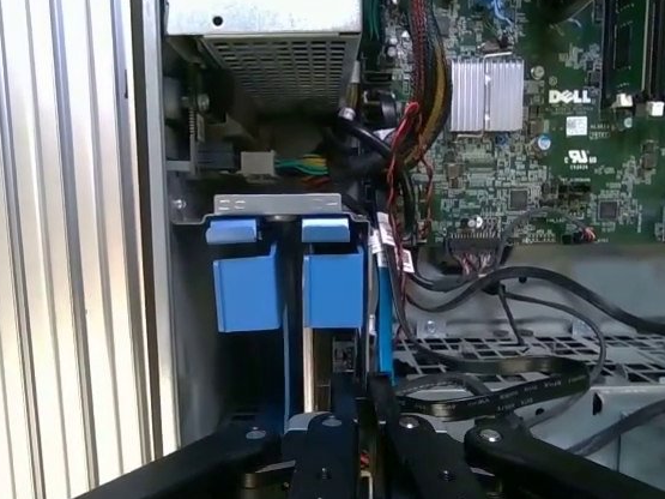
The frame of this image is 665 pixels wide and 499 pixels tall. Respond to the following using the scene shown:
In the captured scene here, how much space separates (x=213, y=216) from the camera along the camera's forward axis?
0.545ft

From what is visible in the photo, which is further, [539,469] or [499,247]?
[499,247]

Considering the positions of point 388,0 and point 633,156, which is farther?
point 633,156

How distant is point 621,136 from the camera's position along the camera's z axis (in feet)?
0.990

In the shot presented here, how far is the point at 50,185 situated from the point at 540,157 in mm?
324

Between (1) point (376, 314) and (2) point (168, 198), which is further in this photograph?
(1) point (376, 314)

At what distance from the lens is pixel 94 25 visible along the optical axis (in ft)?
1.015

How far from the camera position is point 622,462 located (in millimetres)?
231

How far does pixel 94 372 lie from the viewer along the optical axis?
0.329m

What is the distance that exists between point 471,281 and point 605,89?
14.5cm

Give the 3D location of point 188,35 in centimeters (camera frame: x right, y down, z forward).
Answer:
(-4.6, -6.8, 15.0)

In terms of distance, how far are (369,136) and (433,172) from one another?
8.0cm

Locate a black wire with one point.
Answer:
[502,390]

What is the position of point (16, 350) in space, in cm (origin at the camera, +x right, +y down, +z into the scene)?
(-22.3, 7.1, 32.6)

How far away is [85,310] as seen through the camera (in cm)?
32.6

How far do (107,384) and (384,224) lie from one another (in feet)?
0.755

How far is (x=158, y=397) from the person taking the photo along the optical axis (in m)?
0.162

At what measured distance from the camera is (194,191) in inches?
6.77
